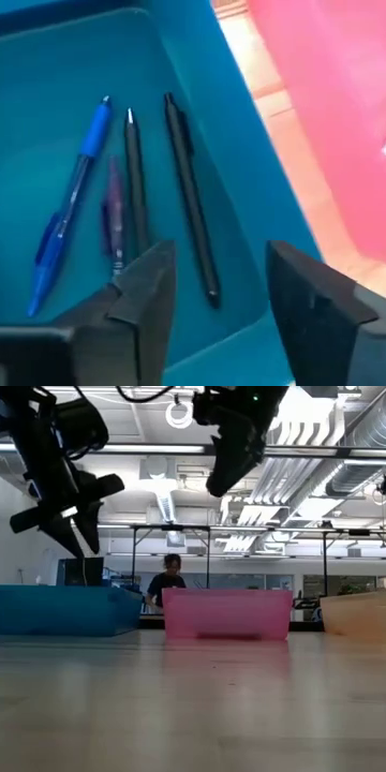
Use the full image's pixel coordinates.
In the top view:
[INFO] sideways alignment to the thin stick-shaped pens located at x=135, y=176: Left: 2 inches.
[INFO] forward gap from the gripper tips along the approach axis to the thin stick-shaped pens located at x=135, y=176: 5 inches.
